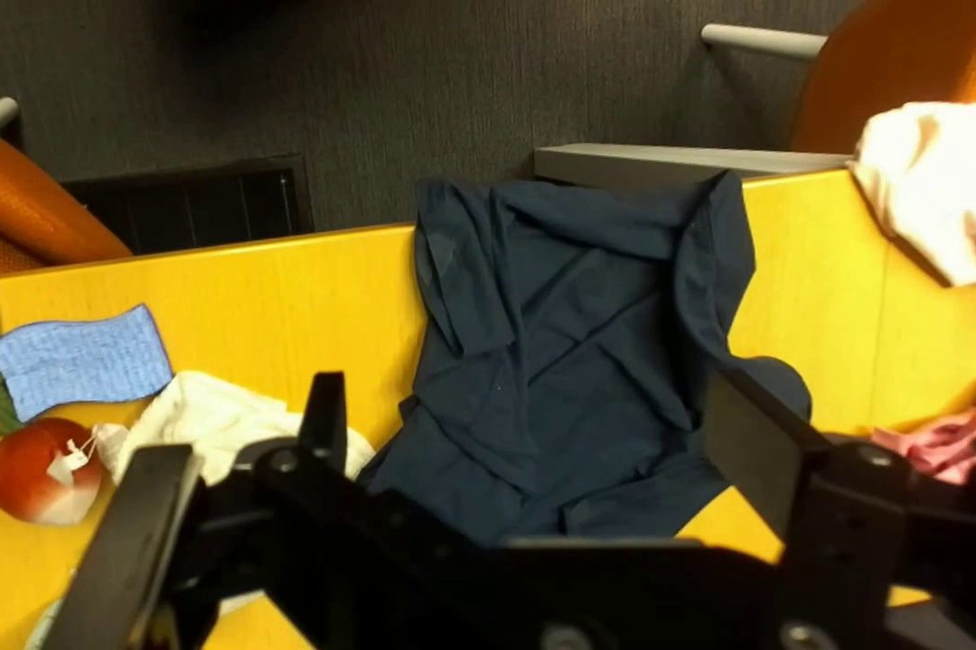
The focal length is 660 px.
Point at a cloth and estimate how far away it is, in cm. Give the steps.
Position in the image: (922, 150)
Opposite edges: (919, 103), (919, 251)
Apparent size = 251 - 103 = 148 px
Actual size ≈ 12.3 cm
Depth = focal length × actual size / apparent size = 660 × 12.3 / 148 = 54.9 cm
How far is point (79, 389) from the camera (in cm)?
50.6
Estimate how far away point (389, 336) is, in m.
0.53
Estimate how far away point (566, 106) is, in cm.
127.3
